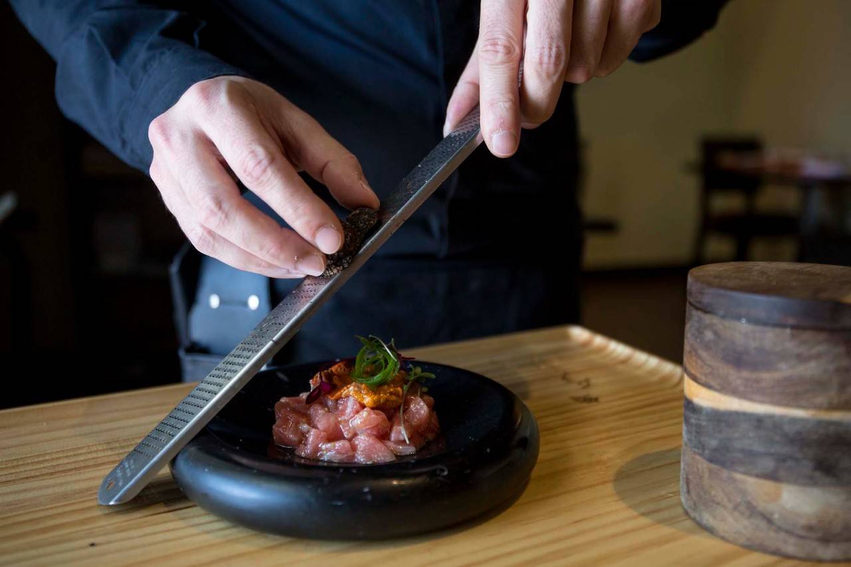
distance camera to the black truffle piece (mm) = 642
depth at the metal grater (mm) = 631
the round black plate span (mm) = 177
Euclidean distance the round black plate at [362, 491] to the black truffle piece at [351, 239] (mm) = 144
